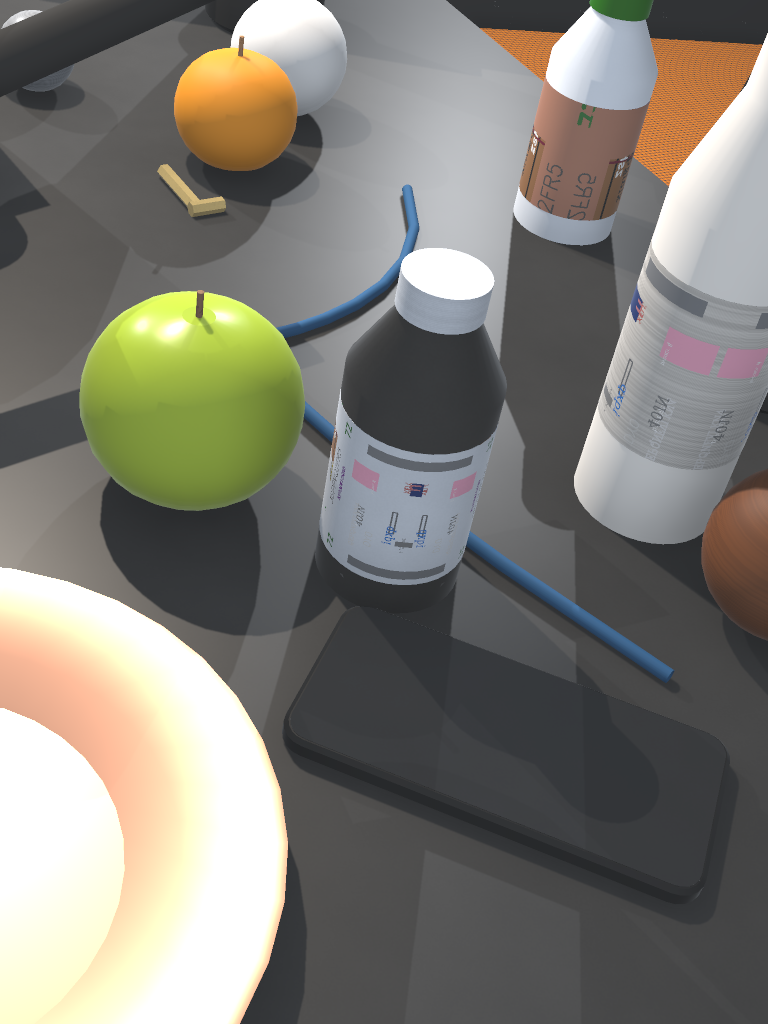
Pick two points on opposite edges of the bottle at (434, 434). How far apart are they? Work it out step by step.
Real size ≈ 5.4 cm
Edges: (337, 410), (491, 449)
Size in the image = √((491 − 337)² + (449 − 410)²) = 159 px
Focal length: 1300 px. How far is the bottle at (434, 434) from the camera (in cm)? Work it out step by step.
Distance from the camera = focal length × real size / size in the image = 1300 × 5.4 / 159 = 44.2 cm
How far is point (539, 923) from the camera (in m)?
0.390
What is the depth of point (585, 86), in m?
0.641
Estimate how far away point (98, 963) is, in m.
0.355
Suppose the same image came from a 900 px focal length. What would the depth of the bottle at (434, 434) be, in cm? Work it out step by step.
Distance from the camera = focal length × real size / size in the image = 900 × 5.4 / 159 = 30.6 cm
